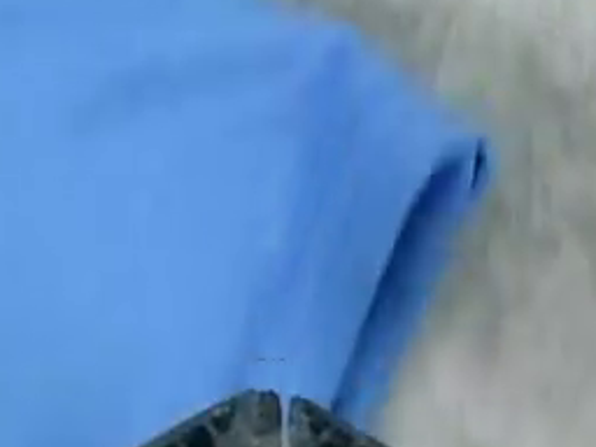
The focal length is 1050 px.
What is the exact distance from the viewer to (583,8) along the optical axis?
0.21 meters

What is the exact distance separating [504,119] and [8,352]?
106 mm

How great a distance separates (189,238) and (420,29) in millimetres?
62

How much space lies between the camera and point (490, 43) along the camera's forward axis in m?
0.21

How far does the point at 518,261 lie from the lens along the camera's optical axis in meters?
0.21

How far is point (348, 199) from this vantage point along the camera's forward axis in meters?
0.20

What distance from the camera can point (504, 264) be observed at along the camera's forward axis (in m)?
0.21

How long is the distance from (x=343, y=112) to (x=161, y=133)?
0.113 feet

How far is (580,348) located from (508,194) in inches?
1.38

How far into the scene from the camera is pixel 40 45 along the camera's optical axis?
7.79 inches

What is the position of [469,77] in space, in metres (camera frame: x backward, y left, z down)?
(-0.211, -0.034, -0.029)

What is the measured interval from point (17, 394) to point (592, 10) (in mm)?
135

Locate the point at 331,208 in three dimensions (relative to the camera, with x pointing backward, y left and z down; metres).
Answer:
(-0.198, -0.006, -0.003)

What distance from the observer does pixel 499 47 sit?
211 millimetres

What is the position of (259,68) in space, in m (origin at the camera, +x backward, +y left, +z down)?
(-0.199, 0.007, -0.029)

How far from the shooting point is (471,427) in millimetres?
211

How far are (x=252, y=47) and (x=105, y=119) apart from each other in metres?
0.03

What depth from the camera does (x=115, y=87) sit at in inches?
7.82
